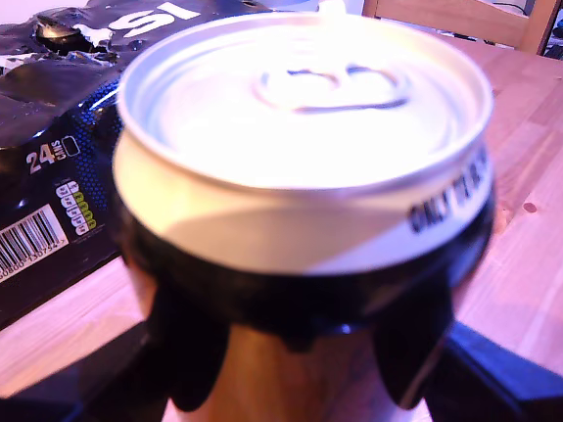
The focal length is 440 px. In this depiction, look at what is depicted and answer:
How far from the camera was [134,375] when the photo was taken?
0.317 feet

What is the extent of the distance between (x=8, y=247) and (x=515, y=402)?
0.298 meters

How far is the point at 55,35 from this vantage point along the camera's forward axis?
42.1 cm

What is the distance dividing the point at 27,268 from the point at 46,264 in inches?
0.48

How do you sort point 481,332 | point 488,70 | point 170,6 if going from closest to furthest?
point 481,332
point 170,6
point 488,70

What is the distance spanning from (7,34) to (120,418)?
0.456 metres

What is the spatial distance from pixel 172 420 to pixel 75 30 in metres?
0.358

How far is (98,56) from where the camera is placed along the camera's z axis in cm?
37.2

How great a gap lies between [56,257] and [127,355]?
249 mm

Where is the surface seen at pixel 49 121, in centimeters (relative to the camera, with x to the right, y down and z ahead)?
(-14.8, -5.7, 28.3)

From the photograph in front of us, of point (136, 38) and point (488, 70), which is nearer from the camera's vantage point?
point (136, 38)

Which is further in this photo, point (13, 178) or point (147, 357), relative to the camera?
point (13, 178)

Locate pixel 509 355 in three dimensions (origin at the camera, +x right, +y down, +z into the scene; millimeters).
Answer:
(47, 30, 93)

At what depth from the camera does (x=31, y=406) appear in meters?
0.066

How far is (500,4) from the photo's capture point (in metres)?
1.502

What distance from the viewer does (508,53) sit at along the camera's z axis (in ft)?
2.128

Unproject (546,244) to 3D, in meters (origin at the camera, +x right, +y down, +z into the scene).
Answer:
(0.210, 0.026, 0.355)

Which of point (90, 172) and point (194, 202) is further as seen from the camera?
point (90, 172)

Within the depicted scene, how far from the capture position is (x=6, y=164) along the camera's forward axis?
0.266 m

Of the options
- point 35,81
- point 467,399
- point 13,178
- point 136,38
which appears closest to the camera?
point 467,399

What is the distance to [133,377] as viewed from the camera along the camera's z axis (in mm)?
96

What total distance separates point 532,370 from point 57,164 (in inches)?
11.38

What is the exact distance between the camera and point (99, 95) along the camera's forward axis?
310mm
